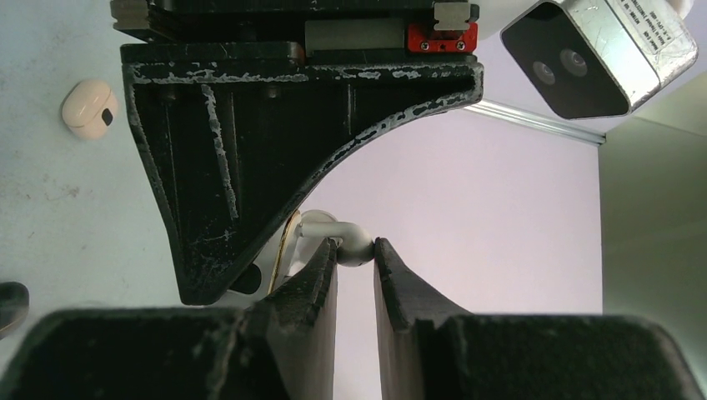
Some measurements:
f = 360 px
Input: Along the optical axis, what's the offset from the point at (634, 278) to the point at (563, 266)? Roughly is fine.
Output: approx. -25 in
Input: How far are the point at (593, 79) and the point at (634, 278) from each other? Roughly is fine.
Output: approx. 70 in
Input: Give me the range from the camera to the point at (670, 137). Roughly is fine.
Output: approx. 54 in
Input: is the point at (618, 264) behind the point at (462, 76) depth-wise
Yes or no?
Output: yes
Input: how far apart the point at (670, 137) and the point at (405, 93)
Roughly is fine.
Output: approx. 69 in
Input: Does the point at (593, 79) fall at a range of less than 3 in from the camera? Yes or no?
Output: no
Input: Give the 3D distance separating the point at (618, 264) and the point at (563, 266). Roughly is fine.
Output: approx. 37 in
